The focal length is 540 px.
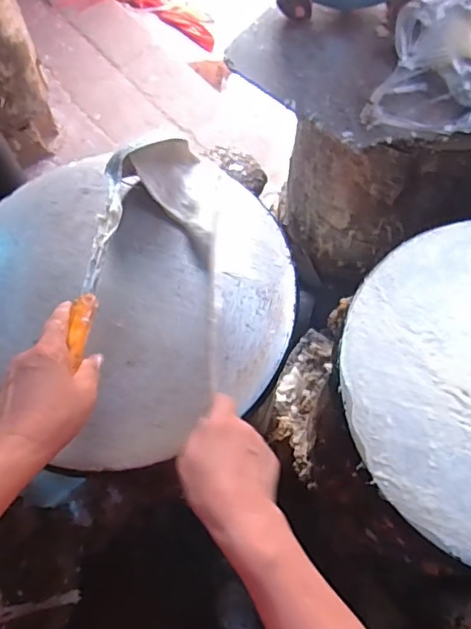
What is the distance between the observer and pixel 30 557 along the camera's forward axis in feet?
2.291

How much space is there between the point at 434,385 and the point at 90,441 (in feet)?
1.122

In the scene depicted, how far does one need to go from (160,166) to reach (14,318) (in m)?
0.233

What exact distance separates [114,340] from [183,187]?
0.193m

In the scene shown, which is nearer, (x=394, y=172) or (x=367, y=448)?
(x=367, y=448)

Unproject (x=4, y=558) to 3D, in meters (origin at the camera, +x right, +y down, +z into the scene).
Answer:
(-0.268, 0.283, 0.623)

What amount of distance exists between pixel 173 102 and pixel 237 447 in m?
1.716

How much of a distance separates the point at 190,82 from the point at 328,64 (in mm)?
1337

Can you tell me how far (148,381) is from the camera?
548 millimetres

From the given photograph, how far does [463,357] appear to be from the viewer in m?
0.531

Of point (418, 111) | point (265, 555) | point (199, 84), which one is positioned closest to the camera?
point (265, 555)

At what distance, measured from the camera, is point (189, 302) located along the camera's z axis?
0.571 m

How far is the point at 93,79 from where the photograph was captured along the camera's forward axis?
6.501 ft

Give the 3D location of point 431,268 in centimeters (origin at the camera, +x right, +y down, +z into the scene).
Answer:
(21.3, -5.0, 57.7)

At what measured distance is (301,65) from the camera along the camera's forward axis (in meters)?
0.714

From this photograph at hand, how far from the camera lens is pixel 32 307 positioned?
0.587m

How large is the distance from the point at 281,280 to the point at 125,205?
20.0 cm

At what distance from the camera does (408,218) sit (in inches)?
32.99

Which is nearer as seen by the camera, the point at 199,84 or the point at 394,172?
the point at 394,172

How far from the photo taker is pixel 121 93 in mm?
1981

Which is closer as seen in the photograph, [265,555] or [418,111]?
[265,555]

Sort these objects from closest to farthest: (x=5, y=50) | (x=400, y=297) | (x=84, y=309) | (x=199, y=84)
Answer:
(x=84, y=309) < (x=400, y=297) < (x=5, y=50) < (x=199, y=84)

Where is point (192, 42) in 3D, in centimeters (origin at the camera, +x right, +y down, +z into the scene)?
(-16.3, -103.5, 210.7)
